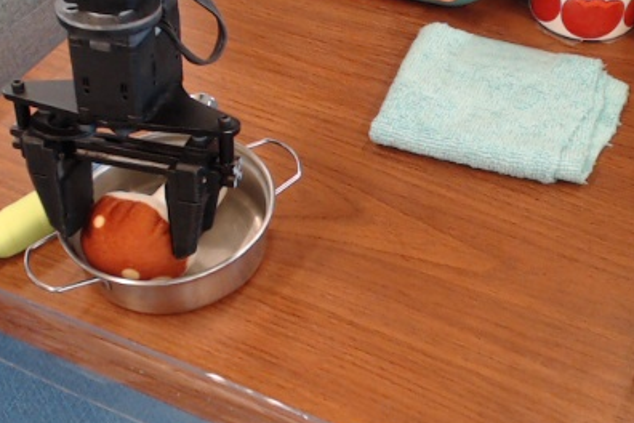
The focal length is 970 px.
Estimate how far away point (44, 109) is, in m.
0.419
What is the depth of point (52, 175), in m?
0.415
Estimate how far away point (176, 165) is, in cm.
39.7
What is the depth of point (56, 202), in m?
0.424
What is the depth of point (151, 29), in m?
0.387
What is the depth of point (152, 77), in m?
0.397
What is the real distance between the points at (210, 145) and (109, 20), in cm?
6.6
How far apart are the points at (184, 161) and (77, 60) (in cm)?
5.7
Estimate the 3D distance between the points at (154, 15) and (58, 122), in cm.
7.7
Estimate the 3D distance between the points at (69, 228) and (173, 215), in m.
0.058
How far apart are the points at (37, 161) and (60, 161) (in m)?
0.009
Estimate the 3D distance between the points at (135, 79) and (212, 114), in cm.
3.5
